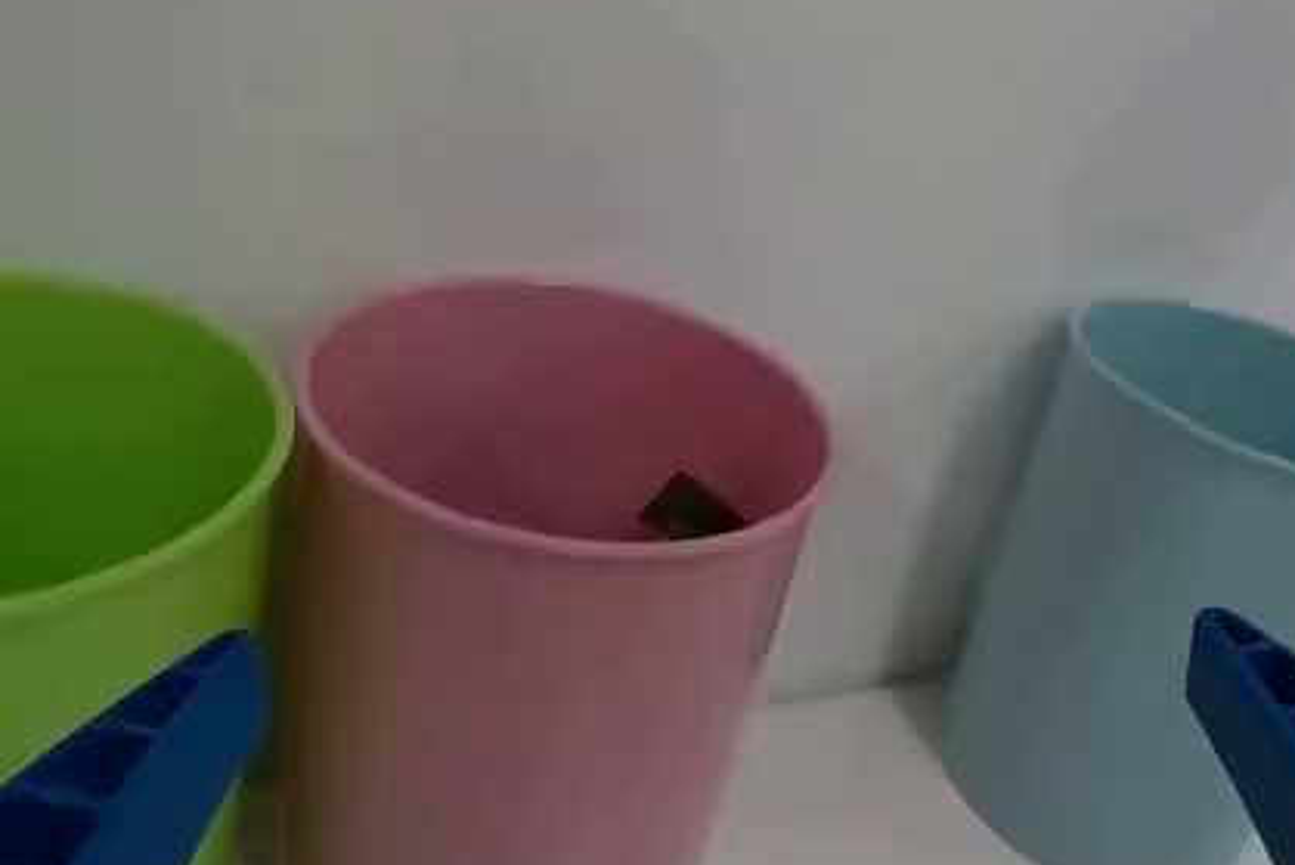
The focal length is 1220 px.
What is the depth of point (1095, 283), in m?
0.553
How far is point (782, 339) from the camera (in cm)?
49.9
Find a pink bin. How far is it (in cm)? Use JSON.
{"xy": [509, 758], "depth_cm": 33.3}
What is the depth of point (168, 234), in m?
0.386
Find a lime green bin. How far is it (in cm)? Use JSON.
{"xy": [137, 482], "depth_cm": 38.2}
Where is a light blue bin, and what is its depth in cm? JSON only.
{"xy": [1154, 469], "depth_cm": 46.5}
